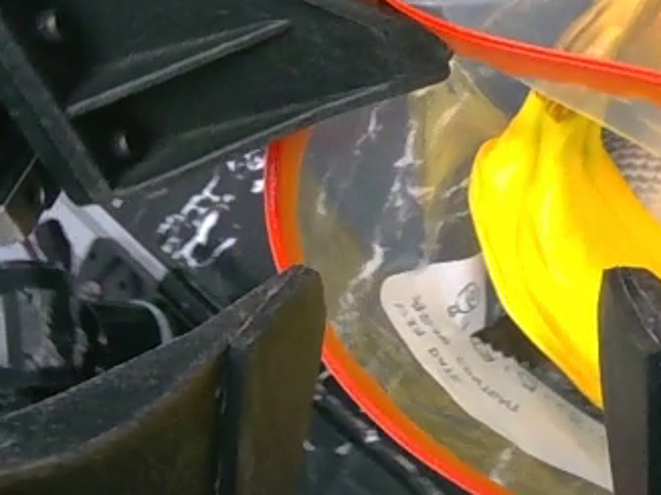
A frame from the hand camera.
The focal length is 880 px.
Find out if the spot at (259, 423) is farther than 3 inches from the camera
Answer: Yes
How much more remote from the camera is the spot at (45, 269) than the spot at (647, 273), in inches? Reply in plain English.
Answer: Looks like 15.1 inches.
Looking at this photo, what's the depth of the spot at (366, 53), in inches? Reply in plain English.
Answer: The spot at (366, 53) sits about 7.3 inches away.
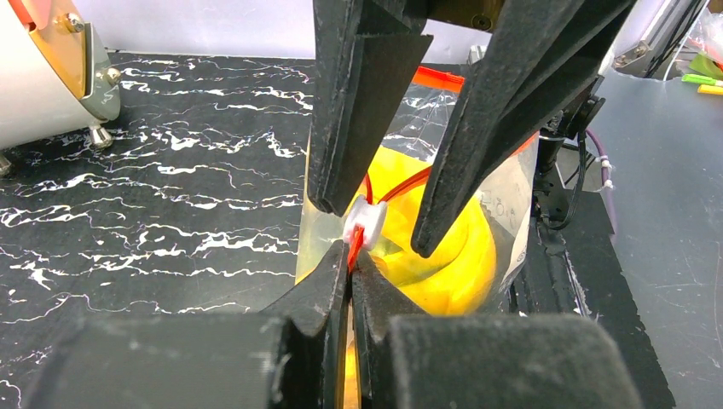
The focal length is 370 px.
Find out if the spot at (72, 230) is farther than 22 inches from the camera
Answer: No
How much more remote from the camera is the spot at (679, 281) than the spot at (360, 136), in inches? Reply in plain English.
Answer: Looks like 10.9 inches.
Looking at this photo, what's the depth of the spot at (59, 80), in inches? Reply in plain English.
Answer: The spot at (59, 80) sits about 15.9 inches away.
